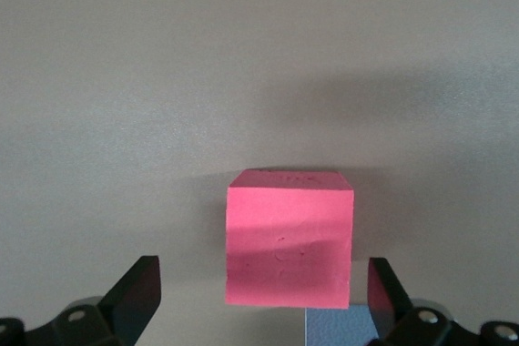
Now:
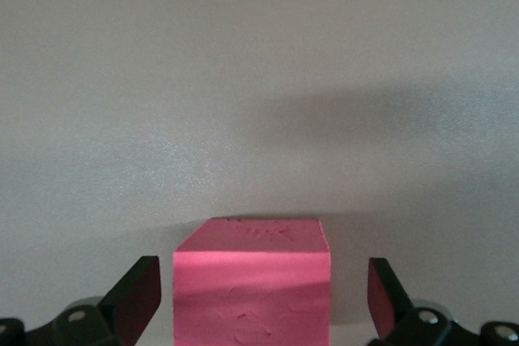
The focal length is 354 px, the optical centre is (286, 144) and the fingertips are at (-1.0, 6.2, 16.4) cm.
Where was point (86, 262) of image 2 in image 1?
[137, 204]
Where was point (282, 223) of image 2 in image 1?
[308, 174]
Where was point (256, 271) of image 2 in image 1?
[293, 204]
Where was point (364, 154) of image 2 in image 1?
[377, 121]
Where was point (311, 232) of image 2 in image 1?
[334, 179]
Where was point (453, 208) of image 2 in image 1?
[454, 166]
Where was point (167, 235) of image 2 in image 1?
[209, 182]
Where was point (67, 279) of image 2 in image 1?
[122, 219]
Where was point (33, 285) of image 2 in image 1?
[93, 222]
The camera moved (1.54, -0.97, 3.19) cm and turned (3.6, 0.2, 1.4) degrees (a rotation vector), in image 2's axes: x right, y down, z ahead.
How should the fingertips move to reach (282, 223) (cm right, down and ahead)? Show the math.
Same point in image 1: (308, 174)
Lens distortion: small
Corrected for the turn = (308, 174) rotated by (-3.6, -0.2, -1.4) degrees = (308, 196)
Shift in y = 196 − 223 = -27 px
Pixels from centre = 196 − 144 = 52 px
Depth = (focal length × move down − pixels from centre × move ahead) ÷ shift = (354 × (-0.97) − 52 × 3.19) ÷ (-27) = (-343.38 − 165.88) ÷ (-27) = -509.26 ÷ (-27) = 18.9 cm
Right of the camera = (x − centre x) × depth ÷ focal length = (282 − 286) × 18.9 ÷ 354 = -0.2 cm
Down from the camera = (y − centre y) × depth ÷ focal length = (223 − 144) × 18.9 ÷ 354 = 4.2 cm
From the fingertips = (right, down, depth) − fingertips = (-0.2, 4.2, 18.9) − (-1.0, 6.2, 16.4) = (0.8, -2.0, 2.5) cm
Would closing now pinch that exact spot? no
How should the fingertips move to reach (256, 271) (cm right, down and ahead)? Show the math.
Same point in image 1: (293, 204)
Lens distortion: small
Corrected for the turn = (293, 204) rotated by (-3.6, -0.2, -1.4) degrees = (294, 227)
Shift in y = 227 − 271 = -44 px
Pixels from centre = 227 − 144 = 83 px
Depth = (focal length × move down − pixels from centre × move ahead) ÷ shift = (354 × (-0.97) − 83 × 3.19) ÷ (-44) = (-343.38 − 264.77) ÷ (-44) = -608.15 ÷ (-44) = 13.8 cm
Right of the camera = (x − centre x) × depth ÷ focal length = (256 − 286) × 13.8 ÷ 354 = -1.2 cm
Down from the camera = (y − centre y) × depth ÷ focal length = (271 − 144) × 13.8 ÷ 354 = 5.0 cm
From the fingertips = (right, down, depth) − fingertips = (-1.2, 5.0, 13.8) − (-1.0, 6.2, 16.4) = (-0.2, -1.2, -2.6) cm
Would closing now pinch that exact spot? maybe
